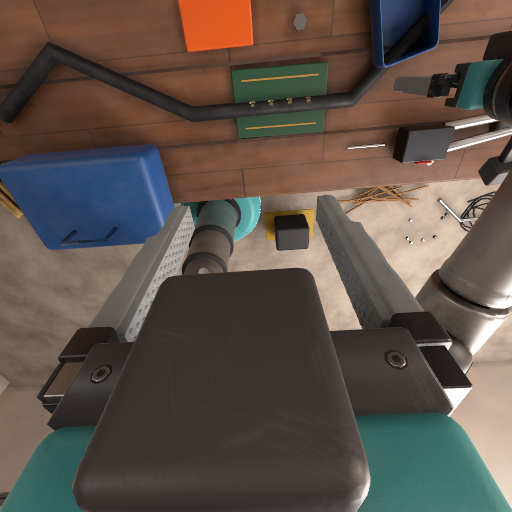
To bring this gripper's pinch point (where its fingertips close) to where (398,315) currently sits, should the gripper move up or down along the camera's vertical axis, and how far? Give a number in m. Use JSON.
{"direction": "down", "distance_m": 0.046}

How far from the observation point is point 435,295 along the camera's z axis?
273mm

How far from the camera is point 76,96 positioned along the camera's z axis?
1.808 ft

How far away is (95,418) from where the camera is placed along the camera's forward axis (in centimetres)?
5.1

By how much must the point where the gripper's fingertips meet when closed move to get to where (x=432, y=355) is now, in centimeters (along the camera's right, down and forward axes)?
(4.8, 5.5, -9.9)

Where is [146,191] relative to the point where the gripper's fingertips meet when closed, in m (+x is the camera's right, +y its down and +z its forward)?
(-0.241, -0.114, 0.396)

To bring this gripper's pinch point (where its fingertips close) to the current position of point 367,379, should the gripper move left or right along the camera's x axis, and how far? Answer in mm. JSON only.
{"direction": "right", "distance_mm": 25}

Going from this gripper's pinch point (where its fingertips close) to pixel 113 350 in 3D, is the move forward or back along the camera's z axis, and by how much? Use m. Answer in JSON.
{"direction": "back", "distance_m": 0.102}

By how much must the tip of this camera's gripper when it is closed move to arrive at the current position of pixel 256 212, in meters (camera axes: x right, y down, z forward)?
(0.004, -0.165, 0.965)

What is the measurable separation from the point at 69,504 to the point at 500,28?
830 mm

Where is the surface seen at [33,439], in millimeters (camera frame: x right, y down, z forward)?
(-1971, 1626, 2250)

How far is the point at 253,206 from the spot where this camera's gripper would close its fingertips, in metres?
0.95

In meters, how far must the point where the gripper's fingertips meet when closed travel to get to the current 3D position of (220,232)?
0.71

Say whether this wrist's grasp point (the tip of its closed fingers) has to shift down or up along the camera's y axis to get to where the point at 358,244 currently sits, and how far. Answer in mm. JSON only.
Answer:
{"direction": "down", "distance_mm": 23}

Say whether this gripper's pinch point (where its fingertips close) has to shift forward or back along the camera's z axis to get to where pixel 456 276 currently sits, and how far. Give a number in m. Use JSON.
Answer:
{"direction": "forward", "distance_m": 0.092}

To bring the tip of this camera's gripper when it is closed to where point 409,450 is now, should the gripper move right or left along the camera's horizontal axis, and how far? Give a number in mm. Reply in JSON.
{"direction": "right", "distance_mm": 27}

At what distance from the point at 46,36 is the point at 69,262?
1.60m

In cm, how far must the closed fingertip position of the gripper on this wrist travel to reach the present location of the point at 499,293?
24.8

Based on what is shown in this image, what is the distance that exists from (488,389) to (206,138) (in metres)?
3.14

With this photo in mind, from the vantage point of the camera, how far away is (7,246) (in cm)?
167.0
